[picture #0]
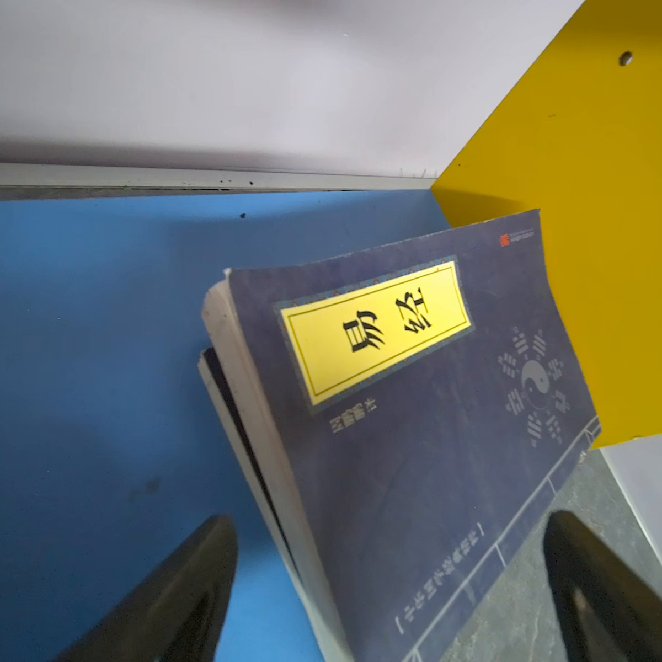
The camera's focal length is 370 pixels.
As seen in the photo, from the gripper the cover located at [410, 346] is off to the right.
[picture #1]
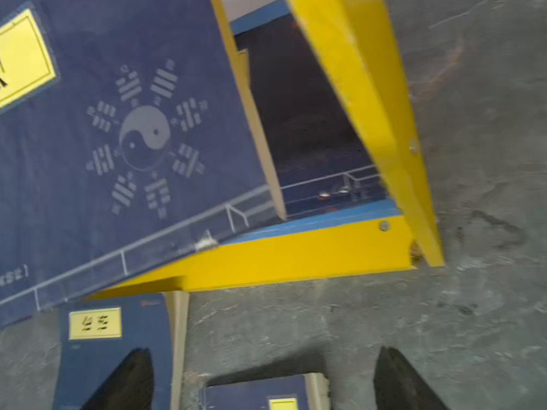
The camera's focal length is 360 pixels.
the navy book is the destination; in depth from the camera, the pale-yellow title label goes closer
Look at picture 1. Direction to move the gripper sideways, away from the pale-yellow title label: right.
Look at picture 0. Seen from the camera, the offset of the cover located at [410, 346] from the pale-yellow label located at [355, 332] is 2.1 cm right, 0.5 cm down and 1.4 cm forward.
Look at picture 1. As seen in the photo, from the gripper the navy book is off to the left.
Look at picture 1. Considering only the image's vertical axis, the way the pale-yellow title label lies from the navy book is down.
